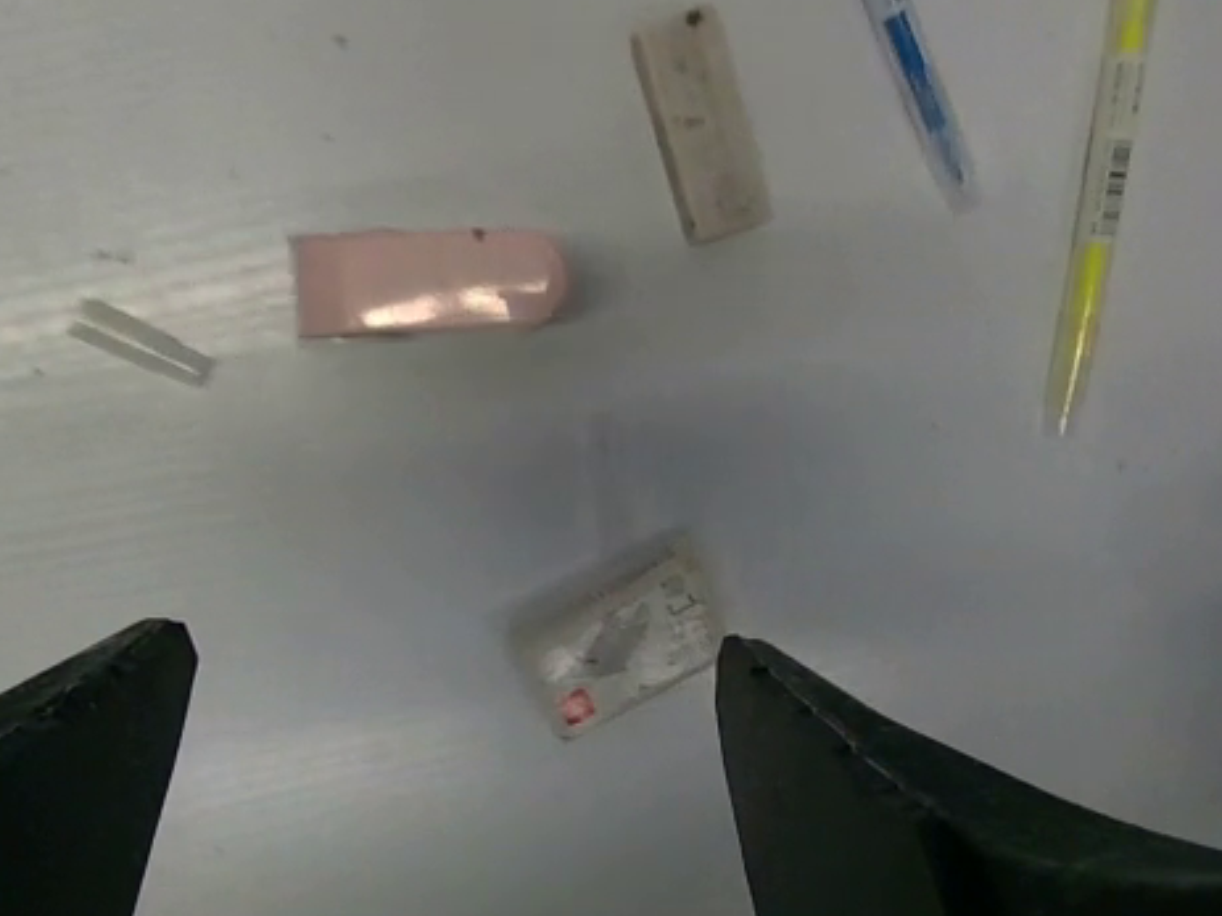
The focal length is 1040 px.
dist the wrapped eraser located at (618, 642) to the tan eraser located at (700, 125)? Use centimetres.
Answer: 13.2 cm.
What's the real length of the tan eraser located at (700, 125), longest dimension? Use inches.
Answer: 2.1 in.
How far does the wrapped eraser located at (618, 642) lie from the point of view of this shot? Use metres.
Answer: 0.274 m.
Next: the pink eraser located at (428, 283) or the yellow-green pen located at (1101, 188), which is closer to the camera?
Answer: The pink eraser.
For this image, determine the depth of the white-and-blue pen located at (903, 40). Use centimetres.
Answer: 26.2 cm.
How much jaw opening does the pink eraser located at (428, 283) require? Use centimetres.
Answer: 2.2 cm.
